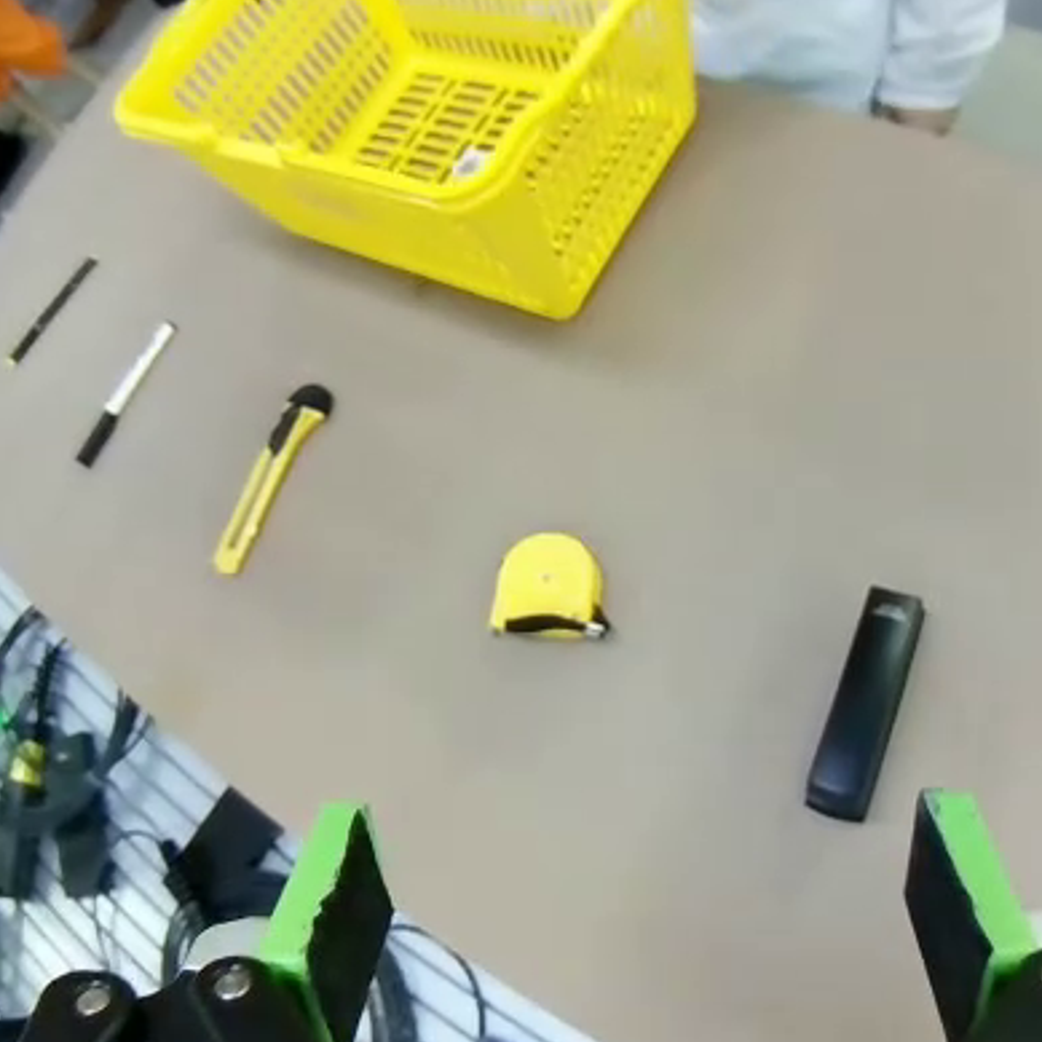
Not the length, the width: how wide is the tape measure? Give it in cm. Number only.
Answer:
6.3
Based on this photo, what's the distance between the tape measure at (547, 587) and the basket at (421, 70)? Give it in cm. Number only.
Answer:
47.5
